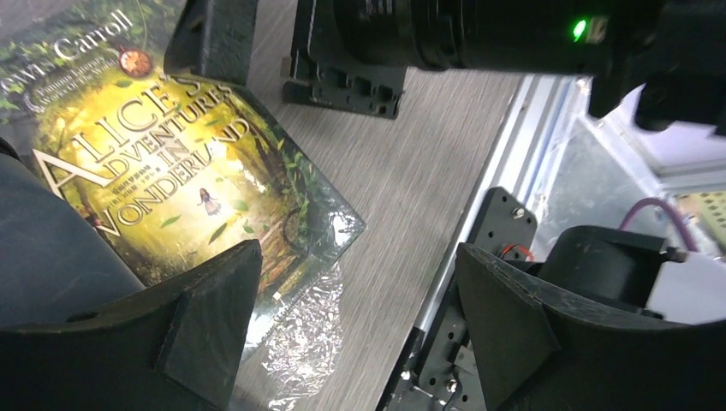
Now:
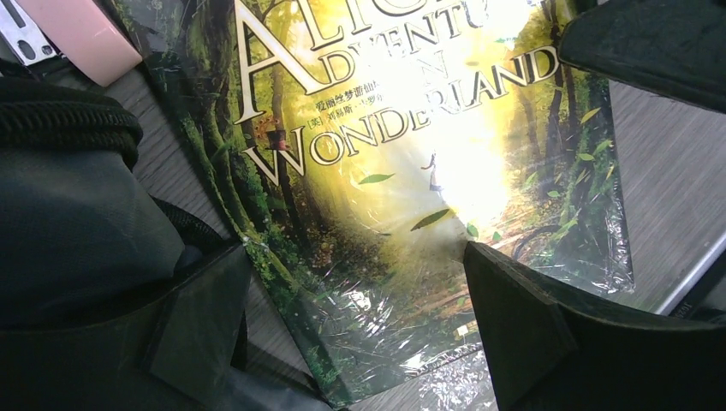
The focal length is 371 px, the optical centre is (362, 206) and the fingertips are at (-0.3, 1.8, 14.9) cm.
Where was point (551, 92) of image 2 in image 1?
[252, 139]
